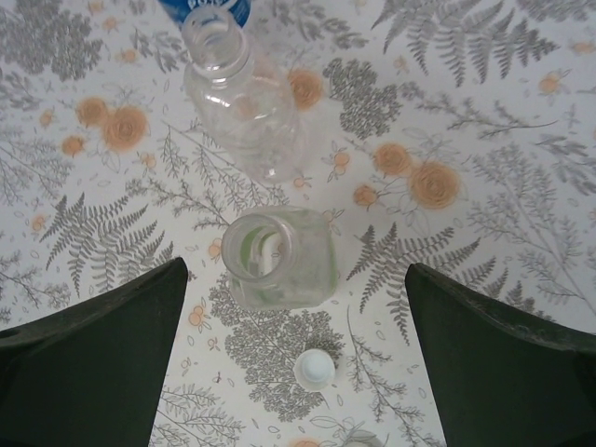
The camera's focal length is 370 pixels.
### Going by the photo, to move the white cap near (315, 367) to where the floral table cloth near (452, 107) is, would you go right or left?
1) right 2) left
1) right

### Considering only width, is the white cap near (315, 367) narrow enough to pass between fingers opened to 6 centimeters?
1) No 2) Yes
2) Yes

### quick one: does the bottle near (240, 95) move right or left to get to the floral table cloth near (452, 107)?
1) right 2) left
1) right

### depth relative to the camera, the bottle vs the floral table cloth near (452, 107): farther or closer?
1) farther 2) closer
2) closer

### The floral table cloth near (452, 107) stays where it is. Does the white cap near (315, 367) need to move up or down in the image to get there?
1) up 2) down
1) up

